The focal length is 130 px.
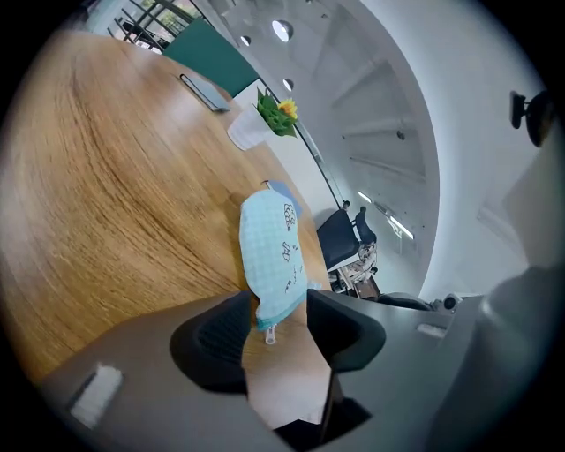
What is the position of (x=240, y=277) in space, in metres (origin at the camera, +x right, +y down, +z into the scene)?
(-0.046, 0.061, 0.139)

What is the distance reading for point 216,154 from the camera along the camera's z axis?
0.210 m

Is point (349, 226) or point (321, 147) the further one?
point (321, 147)

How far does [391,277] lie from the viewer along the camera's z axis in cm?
352.2

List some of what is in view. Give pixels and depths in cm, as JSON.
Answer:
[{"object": "pouch", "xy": [269, 256], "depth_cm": 14.4}]

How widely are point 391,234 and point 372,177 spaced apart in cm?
232.4

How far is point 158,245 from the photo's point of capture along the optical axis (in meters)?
0.080

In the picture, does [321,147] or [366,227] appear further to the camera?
[321,147]

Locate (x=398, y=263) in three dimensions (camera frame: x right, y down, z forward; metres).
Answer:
(4.025, 1.410, 3.626)

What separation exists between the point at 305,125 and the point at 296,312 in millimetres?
5775

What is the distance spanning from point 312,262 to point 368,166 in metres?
5.043

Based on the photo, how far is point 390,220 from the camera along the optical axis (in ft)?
12.645

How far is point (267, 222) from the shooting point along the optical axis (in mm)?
160

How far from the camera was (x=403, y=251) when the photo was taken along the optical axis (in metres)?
3.619

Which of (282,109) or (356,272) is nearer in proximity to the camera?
(282,109)

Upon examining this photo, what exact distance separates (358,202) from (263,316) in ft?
21.797

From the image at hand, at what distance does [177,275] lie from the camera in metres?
0.083

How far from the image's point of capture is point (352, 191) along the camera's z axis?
5.531 meters
